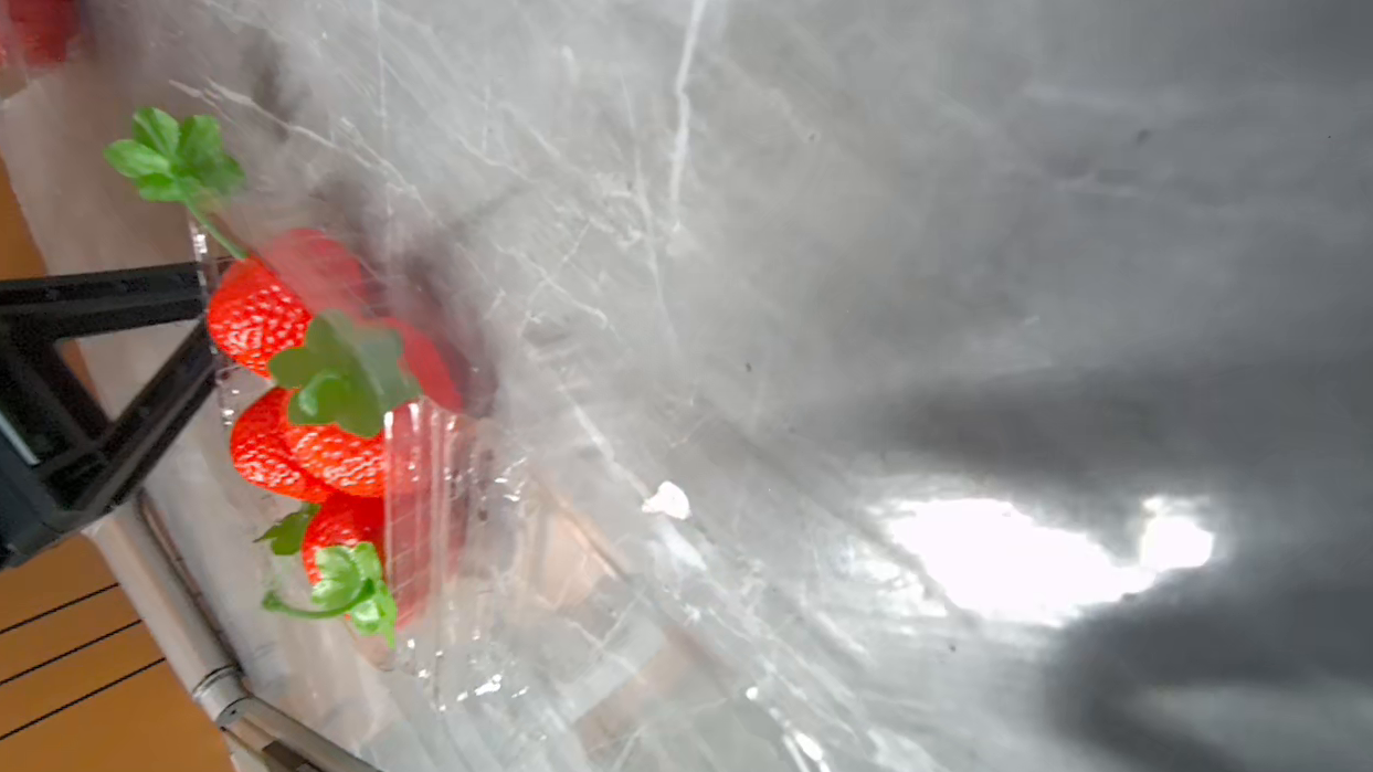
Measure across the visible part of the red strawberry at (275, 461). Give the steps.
Actual span ≈ 2.7 cm
Opposite edges: (251, 407), (292, 497)
Span in pixels = √((292 - 251)² + (497 - 407)²) = 99 px
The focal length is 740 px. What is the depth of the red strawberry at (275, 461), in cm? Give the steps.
Distance from the camera = focal length × actual span / span in pixels = 740 × 2.7 / 99 = 20.2 cm
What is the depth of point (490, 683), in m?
0.233
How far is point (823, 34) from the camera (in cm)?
9.8
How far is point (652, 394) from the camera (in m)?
0.142
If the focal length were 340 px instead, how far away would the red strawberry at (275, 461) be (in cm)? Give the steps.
Distance from the camera = focal length × actual span / span in pixels = 340 × 2.7 / 99 = 9.3 cm
